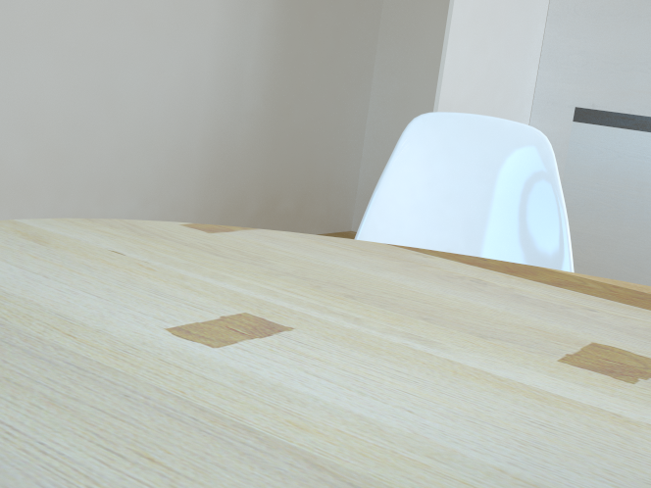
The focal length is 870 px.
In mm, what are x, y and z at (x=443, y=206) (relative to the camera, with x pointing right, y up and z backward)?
(212, 68, -1547)

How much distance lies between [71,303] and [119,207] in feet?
11.4

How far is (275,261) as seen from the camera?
3.00 ft

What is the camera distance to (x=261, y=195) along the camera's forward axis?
4.86 meters

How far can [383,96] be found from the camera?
5467mm

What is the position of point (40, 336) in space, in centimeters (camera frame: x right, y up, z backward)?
(-19, -6, -58)

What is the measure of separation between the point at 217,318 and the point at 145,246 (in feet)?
0.83

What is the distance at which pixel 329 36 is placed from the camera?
505 centimetres

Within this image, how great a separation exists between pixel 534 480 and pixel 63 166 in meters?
3.54

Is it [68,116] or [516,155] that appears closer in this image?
[516,155]

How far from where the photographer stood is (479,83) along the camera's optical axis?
3.75m

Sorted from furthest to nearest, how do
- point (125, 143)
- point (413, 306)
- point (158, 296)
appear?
point (125, 143) → point (413, 306) → point (158, 296)

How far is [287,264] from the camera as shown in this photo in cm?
91

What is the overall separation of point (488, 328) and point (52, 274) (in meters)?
0.37

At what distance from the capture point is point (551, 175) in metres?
1.52

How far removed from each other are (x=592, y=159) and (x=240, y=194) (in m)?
2.68

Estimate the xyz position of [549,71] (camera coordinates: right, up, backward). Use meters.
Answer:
(1.10, 0.85, -4.19)

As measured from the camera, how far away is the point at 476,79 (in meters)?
3.72

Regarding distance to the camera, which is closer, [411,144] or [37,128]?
[411,144]

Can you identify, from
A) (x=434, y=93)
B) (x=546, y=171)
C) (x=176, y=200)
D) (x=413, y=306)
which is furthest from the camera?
(x=434, y=93)

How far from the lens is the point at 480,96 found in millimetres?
3784

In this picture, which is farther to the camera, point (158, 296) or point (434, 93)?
point (434, 93)

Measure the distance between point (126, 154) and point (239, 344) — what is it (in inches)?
139
